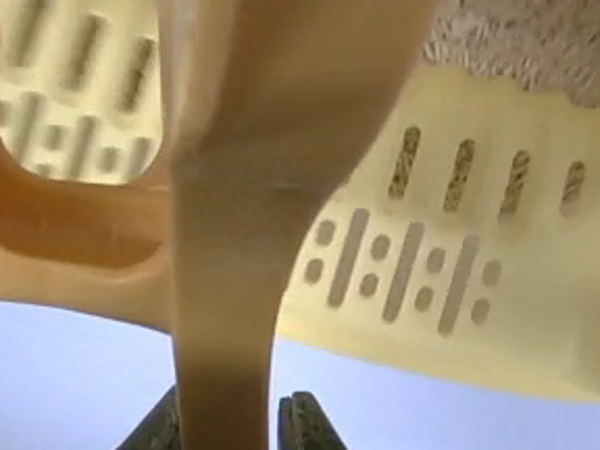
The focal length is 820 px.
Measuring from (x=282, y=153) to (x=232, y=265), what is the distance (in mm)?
14

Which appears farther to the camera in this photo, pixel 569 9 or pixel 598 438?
pixel 598 438

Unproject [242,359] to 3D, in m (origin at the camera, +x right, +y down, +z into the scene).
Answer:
(-0.006, 0.015, 0.091)

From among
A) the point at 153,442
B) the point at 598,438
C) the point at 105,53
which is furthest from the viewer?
the point at 598,438

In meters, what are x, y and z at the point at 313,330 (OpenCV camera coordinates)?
(0.003, 0.027, 0.204)

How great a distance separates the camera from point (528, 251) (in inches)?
7.43

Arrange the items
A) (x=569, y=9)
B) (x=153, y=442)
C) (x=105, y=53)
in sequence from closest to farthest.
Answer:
(x=153, y=442) → (x=105, y=53) → (x=569, y=9)

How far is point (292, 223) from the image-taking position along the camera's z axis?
0.086 meters

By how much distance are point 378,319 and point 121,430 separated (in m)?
0.183

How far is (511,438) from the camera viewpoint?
0.318m

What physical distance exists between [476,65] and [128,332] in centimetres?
16.7

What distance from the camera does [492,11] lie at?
0.748 ft

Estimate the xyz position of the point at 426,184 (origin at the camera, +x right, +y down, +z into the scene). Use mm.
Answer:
(28, -9, 184)

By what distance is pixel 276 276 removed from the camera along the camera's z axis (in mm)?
88

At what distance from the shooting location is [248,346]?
90 millimetres

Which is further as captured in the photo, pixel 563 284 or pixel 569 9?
pixel 569 9

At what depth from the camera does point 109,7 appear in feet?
0.584

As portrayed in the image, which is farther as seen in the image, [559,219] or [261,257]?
[559,219]

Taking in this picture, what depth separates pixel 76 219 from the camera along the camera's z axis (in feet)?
0.410

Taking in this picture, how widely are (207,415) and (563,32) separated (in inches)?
6.93

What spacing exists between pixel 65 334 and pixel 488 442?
174 mm

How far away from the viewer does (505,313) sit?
19.8cm

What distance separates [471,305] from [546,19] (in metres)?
0.084
